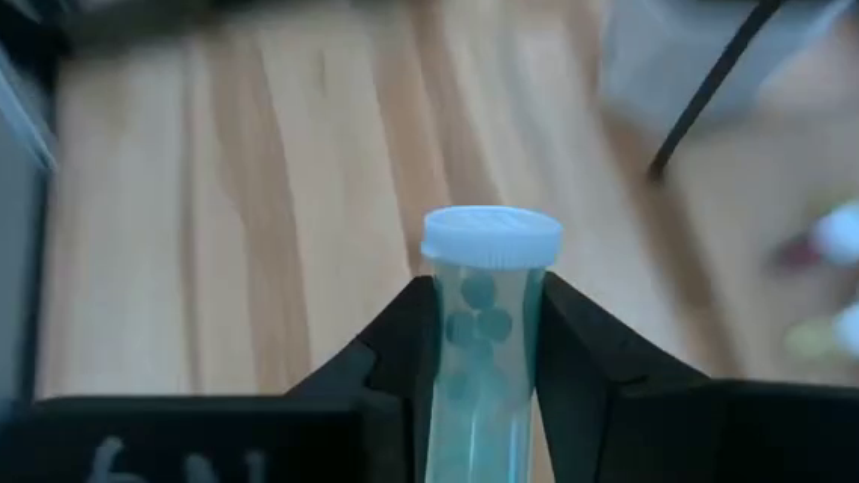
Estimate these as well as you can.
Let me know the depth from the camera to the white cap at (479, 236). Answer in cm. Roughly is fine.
It's about 10 cm away.
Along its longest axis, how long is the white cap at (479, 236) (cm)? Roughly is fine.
I'd guess 3 cm.
